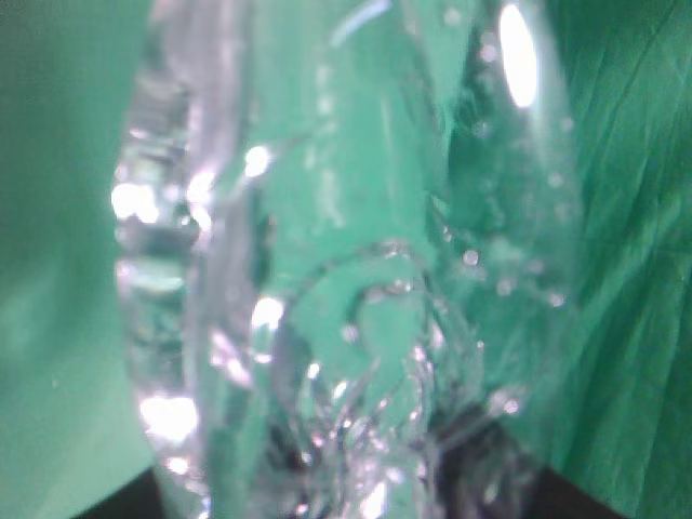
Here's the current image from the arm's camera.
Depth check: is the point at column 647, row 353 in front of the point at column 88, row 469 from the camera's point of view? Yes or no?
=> no
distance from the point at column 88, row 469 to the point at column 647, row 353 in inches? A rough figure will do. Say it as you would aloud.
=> thirteen inches
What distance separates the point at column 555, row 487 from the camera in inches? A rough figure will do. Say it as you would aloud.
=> three inches
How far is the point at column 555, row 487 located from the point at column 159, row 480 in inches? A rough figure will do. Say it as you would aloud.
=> two inches
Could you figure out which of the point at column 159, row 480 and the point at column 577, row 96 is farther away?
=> the point at column 577, row 96
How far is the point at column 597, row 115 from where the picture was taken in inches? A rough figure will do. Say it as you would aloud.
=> fifteen inches
